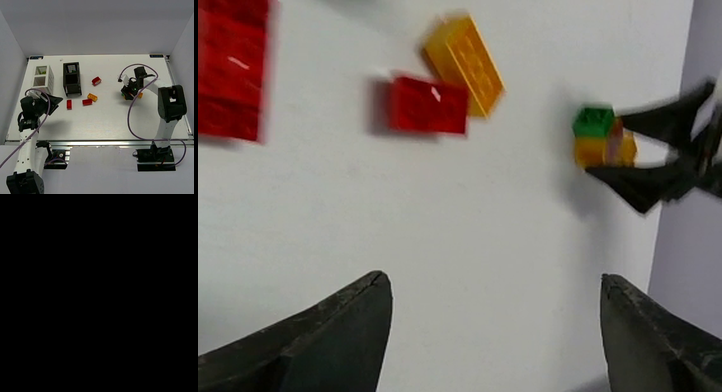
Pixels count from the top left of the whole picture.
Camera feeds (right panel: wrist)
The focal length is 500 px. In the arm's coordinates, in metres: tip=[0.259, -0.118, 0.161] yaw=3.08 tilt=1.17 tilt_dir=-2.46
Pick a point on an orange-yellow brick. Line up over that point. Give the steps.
Orange-yellow brick: at (465, 61)
Going straight down, the gripper lands at: (216, 230)
Error right in the picture ~ 0.156 m
Error up in the picture ~ 0.086 m
Picture right, in the arm's axes = (cos(yaw), sin(yaw)) = (cos(3.08), sin(3.08)) = (-0.998, 0.062)
Picture up, in the arm's axes = (-sin(yaw), cos(yaw)) = (-0.062, -0.998)
Move = error right * picture right + error up * picture up = 0.156 * (-0.998, 0.062) + 0.086 * (-0.062, -0.998) = (-0.161, -0.076) m
Goal = tip + move = (0.259, -0.118) + (-0.161, -0.076) = (0.098, -0.194) m
Length of the move = sqrt((-0.161)**2 + (-0.076)**2) = 0.178 m
Already lined up (within 0.02 m)? 0.178 >= 0.02, so no
